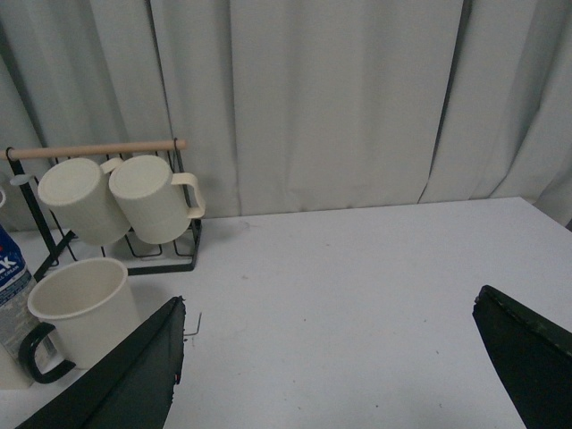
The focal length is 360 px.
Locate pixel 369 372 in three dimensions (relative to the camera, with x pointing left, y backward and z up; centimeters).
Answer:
(-8.7, -37.2, -16.1)

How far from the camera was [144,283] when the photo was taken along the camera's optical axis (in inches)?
19.73

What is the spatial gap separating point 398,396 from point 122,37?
0.524 m

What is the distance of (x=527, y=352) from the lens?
76mm

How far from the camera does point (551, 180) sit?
654mm

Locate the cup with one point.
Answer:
(85, 308)

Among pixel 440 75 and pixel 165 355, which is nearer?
pixel 165 355

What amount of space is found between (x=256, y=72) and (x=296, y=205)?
0.243 m

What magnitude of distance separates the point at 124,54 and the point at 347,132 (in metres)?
0.331

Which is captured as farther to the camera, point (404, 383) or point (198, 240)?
point (198, 240)

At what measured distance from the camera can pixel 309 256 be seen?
0.547 metres

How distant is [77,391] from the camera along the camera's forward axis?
2.72 inches

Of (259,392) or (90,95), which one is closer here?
(259,392)

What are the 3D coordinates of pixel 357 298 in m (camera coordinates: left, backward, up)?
(-0.093, -0.468, -0.104)

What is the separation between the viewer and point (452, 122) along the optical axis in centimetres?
56.1

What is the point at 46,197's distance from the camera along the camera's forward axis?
41.2 cm

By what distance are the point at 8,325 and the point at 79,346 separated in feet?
0.205

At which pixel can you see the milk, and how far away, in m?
(10, 286), 0.319 m

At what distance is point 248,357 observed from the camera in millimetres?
391
